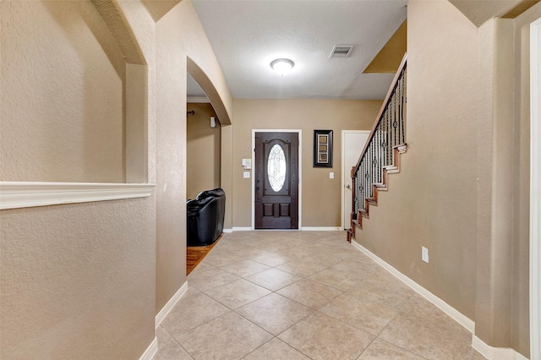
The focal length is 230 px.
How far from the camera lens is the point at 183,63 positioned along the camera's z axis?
206cm

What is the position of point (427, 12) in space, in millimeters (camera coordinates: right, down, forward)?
(1338, -1432, 1960)

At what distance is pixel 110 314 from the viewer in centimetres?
103

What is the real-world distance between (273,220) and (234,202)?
88 centimetres

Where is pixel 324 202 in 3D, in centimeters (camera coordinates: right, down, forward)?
(111, 46, 474)

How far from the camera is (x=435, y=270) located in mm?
1868

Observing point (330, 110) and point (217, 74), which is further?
point (330, 110)

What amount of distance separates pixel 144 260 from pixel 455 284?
6.96 feet

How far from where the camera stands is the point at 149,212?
1370 mm

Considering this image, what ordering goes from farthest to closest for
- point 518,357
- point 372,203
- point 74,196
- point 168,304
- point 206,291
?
point 372,203, point 206,291, point 168,304, point 518,357, point 74,196

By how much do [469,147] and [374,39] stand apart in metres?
1.89

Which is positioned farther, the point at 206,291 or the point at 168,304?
the point at 206,291

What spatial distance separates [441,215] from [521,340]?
2.65 feet

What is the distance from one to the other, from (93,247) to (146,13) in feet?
4.23

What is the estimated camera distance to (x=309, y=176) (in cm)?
474

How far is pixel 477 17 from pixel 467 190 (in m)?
1.08

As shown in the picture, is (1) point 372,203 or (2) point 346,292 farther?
(1) point 372,203

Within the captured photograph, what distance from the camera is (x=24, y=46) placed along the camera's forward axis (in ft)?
2.55

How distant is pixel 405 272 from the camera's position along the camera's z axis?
2.28 metres

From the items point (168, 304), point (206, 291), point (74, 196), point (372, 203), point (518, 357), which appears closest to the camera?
point (74, 196)

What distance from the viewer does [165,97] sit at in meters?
1.75

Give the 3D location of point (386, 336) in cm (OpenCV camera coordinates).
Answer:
(76, 103, 150)

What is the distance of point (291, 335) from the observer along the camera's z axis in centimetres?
151
